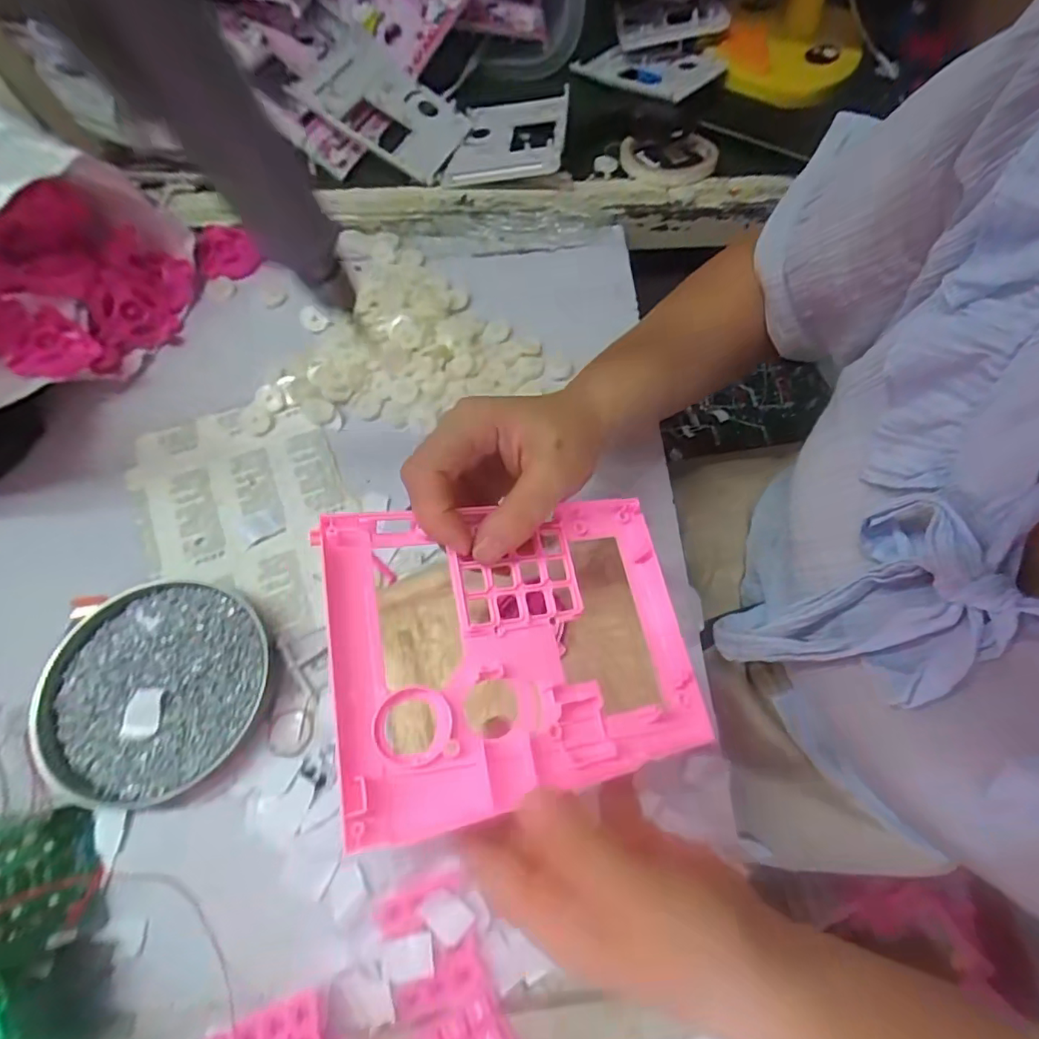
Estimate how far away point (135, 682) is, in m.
0.338
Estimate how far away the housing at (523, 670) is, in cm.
24.8
